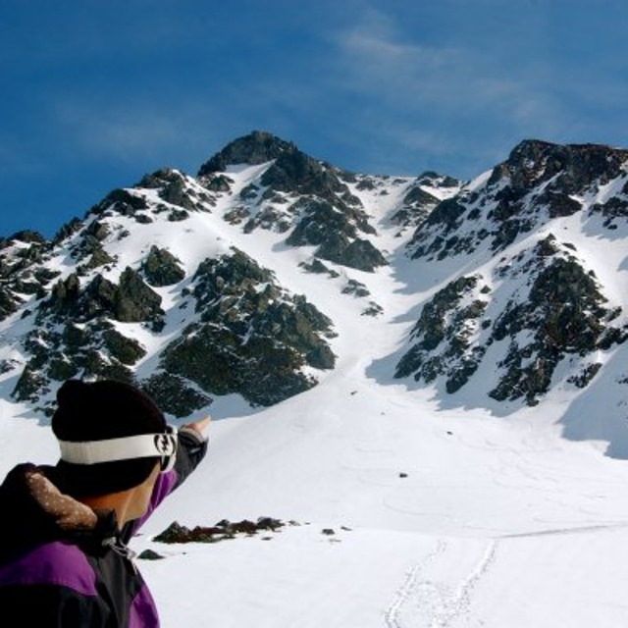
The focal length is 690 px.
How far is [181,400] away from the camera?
7256 cm

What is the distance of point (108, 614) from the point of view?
204 cm

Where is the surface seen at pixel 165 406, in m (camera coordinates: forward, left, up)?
(71.44, 15.47, -9.65)

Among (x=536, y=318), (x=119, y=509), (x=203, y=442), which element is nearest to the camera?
(x=119, y=509)

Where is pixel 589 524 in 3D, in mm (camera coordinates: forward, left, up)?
(30391, -12187, -9320)

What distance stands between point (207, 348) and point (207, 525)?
3994 centimetres

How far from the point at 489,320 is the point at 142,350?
38568 mm

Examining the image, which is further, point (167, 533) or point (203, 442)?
point (167, 533)

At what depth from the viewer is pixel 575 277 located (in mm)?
68250

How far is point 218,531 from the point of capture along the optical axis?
810 inches

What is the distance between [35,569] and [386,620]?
11307mm

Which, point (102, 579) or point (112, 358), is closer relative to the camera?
point (102, 579)

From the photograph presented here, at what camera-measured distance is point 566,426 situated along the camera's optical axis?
53.5 m

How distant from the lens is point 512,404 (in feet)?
194

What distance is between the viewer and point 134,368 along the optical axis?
76438 mm

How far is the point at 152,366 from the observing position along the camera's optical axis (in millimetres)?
75312

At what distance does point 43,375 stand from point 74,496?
261ft

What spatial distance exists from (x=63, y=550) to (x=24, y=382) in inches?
3113

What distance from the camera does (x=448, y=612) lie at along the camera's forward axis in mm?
12625

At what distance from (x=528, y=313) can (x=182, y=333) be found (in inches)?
1494

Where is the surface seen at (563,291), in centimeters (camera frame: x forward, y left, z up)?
(6744, -2454, 217)

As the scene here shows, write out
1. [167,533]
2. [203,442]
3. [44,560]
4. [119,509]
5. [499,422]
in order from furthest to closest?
[499,422], [167,533], [203,442], [119,509], [44,560]

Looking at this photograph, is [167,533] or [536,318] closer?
[167,533]
